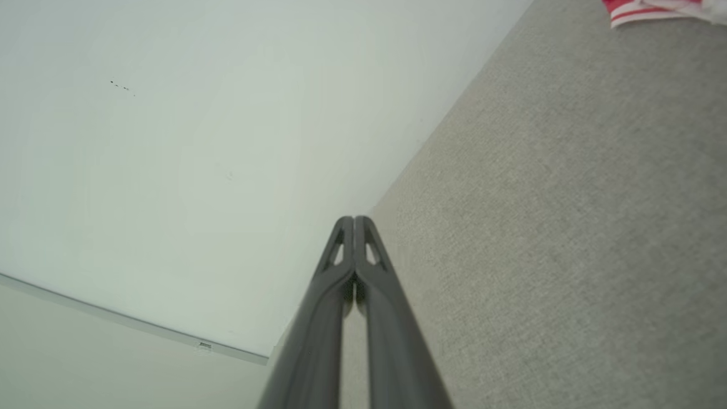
### Assess if point (291,223) is at a larger distance from the camera than point (446,321). Return JSON.
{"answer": true}

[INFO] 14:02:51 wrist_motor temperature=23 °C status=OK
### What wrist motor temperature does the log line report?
The log line reports a wrist motor temperature of 23 °C.

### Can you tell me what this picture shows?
A closed dark gripper points toward a grey textured surface beside a pale, plain area, with a bit of red and white material at the top right corner.

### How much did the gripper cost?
Can't tell from the photo

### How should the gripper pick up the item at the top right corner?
Pinch a fold gently and lift

### Which has the lower depth value, the point seen at (672,2) or point (171,248)? Return JSON.
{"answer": "point seen at (672,2)"}

### Report the depth difference of point (186,163) with respect to point (510,333). I need it in millimetres. Return JSON.
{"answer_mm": 471}

